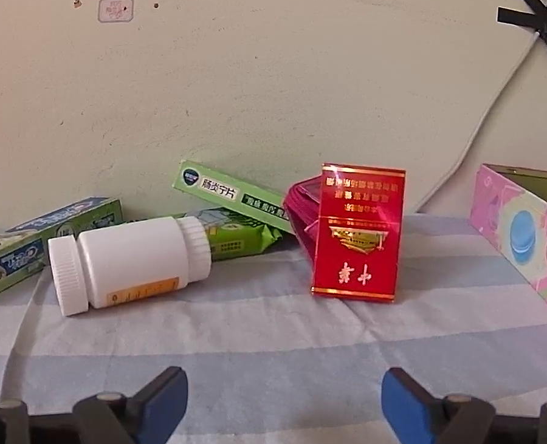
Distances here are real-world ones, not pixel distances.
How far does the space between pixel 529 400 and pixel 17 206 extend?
479mm

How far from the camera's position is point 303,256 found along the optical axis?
1.221 feet

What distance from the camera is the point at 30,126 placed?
0.402m

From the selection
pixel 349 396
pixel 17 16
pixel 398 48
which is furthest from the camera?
pixel 398 48

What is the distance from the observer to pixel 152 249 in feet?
0.918

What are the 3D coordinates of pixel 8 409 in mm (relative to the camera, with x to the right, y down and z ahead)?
(-59, 39, 81)

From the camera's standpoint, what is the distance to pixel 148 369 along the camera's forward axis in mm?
223

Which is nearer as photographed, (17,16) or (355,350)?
(355,350)

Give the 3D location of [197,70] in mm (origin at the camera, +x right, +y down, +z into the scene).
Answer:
(-73, -148, 418)

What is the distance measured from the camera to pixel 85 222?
383 mm

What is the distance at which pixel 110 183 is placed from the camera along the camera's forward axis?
0.440m

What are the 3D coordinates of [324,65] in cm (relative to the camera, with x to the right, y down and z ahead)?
(5.0, -15.9, 43.9)

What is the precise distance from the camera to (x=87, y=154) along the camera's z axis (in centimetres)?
42.5

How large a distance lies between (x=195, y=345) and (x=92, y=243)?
0.298 ft

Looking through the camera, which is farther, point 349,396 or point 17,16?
point 17,16

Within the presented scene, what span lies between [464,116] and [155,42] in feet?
1.133

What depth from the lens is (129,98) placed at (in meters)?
0.415

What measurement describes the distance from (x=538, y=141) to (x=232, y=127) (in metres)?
0.391

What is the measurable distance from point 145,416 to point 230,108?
0.374 meters

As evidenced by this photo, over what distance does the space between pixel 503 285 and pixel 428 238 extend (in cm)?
10.7

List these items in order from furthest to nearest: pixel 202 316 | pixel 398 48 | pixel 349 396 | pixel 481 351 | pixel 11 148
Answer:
pixel 398 48
pixel 11 148
pixel 202 316
pixel 481 351
pixel 349 396

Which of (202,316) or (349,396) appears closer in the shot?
(349,396)

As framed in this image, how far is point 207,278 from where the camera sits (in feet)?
1.076
